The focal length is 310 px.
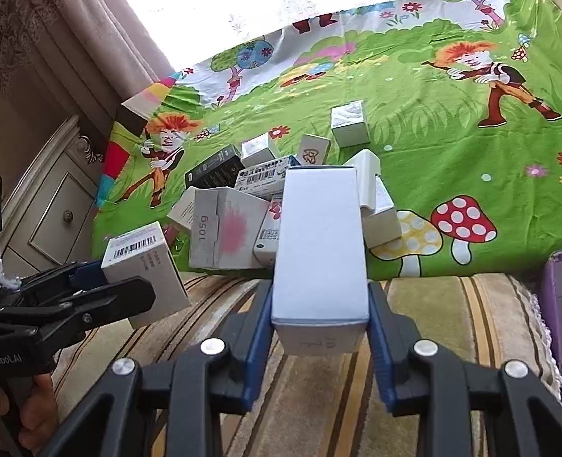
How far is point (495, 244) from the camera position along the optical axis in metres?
0.210

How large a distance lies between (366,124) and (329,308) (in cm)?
28.9

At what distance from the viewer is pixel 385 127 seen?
352mm

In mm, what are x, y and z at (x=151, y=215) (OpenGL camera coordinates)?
(-216, 18, -482)

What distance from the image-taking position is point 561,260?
0.166 m

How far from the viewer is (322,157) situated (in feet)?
1.043

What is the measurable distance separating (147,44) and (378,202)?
0.735 m

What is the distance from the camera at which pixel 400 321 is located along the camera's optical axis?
0.091 metres

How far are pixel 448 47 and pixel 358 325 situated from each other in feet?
1.747

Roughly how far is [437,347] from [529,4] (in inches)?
22.31

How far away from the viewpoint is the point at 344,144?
1.180 ft

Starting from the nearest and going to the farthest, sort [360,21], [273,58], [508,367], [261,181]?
[508,367] < [261,181] < [360,21] < [273,58]

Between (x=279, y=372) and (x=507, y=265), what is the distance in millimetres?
194

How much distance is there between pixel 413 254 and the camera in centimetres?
24.6

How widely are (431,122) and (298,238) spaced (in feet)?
0.963

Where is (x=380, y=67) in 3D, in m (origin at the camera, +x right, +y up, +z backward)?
(0.164, 0.276, -0.457)

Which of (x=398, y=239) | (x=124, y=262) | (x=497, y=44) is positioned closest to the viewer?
(x=124, y=262)

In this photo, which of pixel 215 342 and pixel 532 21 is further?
pixel 532 21

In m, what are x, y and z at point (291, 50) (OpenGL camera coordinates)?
(0.014, 0.411, -0.635)

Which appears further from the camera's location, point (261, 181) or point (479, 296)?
point (261, 181)

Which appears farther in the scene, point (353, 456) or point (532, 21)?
point (532, 21)

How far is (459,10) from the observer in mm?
437

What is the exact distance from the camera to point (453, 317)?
0.501 feet
